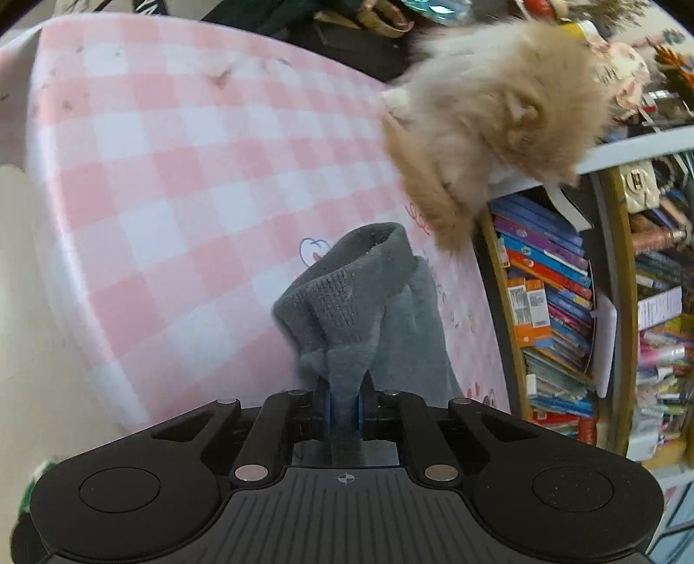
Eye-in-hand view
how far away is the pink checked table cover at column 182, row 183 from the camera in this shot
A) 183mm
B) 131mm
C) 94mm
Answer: B
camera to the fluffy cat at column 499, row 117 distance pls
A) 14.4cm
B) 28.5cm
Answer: B
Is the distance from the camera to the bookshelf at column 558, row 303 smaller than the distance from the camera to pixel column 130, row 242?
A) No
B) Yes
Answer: A
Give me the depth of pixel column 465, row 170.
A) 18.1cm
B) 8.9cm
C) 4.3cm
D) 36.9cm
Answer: D
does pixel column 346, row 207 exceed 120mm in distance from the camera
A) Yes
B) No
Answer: A
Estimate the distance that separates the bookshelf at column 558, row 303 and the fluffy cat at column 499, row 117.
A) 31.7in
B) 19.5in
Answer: B
